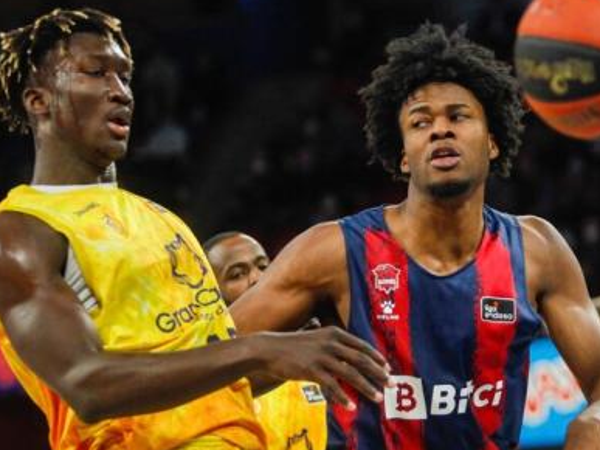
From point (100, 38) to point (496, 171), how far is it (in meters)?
1.40

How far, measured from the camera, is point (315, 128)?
18.5 metres

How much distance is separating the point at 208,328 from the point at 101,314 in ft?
0.88

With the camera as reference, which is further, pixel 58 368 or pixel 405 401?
pixel 405 401

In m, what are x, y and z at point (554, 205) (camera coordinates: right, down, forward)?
(2.42, -0.18, 15.73)

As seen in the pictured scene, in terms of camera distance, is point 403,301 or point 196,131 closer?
point 403,301

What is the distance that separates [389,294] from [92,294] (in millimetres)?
1035

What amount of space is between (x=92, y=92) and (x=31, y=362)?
2.35 ft

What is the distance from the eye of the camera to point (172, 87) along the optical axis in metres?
20.0

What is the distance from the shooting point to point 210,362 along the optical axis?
329cm

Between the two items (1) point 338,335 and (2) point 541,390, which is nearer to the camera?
(1) point 338,335

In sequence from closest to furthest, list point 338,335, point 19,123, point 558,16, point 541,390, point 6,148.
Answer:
1. point 338,335
2. point 19,123
3. point 558,16
4. point 541,390
5. point 6,148

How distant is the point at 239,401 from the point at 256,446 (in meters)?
0.11

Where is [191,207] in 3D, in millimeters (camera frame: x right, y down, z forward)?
(-1182, -194, 18103)

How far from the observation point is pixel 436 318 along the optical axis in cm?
430

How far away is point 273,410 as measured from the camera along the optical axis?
218 inches

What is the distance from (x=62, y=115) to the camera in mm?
3781

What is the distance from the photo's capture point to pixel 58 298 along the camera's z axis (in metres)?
3.43

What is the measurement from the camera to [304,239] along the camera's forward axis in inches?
176

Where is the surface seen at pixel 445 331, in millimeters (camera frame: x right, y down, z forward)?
(377, 275, 4286)

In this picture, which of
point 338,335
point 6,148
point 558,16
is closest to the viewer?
point 338,335

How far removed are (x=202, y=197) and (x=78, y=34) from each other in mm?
15137

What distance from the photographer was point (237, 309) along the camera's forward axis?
14.5 feet
